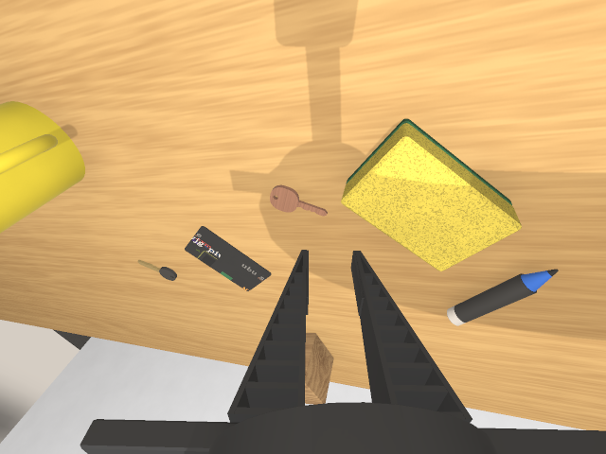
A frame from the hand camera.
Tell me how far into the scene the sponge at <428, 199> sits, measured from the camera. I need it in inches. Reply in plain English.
Somewhere near 6.7 in.
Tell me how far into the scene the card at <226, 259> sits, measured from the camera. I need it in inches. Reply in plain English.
Somewhere near 12.1 in.
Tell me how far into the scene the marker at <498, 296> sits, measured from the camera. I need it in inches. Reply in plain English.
Somewhere near 8.8 in.
